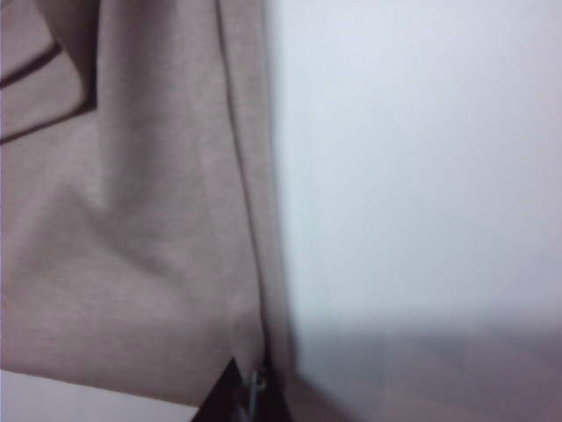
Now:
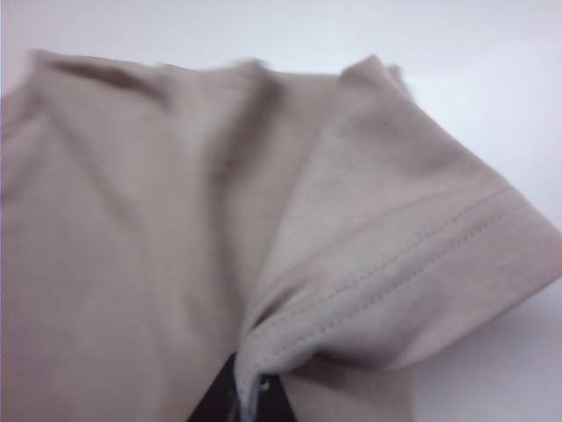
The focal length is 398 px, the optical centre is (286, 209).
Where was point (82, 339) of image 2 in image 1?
out of view
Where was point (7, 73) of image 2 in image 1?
out of view
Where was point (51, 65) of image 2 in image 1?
out of view
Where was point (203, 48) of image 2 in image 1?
out of view
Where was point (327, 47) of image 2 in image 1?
out of view
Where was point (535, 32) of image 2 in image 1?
out of view
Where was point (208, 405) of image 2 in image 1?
on the gripper
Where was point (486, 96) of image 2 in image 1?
out of view
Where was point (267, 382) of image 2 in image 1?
on the gripper
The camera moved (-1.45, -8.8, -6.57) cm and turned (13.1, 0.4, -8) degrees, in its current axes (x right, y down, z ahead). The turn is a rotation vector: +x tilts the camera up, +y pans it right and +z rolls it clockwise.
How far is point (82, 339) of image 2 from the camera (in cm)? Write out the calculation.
Same point in image 1: out of view, so can't triangulate
Depth by eye ≈ 21.7 cm
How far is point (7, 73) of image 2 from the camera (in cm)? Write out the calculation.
Same point in image 1: out of view, so can't triangulate
Depth by eye ≈ 31.1 cm
